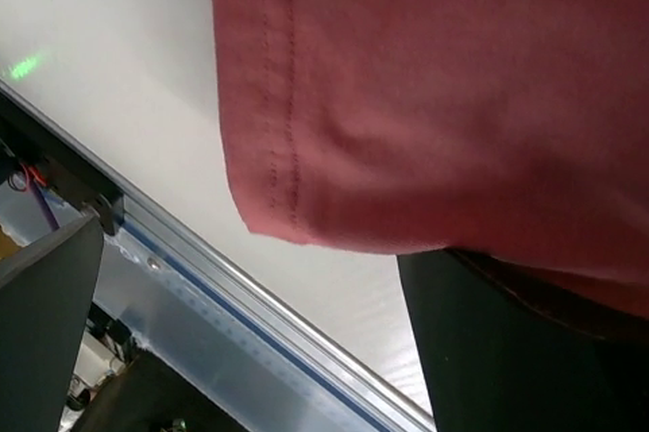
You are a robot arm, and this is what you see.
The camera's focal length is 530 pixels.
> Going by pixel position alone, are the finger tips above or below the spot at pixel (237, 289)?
above
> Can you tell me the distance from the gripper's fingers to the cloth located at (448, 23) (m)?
0.080 m
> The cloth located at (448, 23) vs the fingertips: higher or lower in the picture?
higher
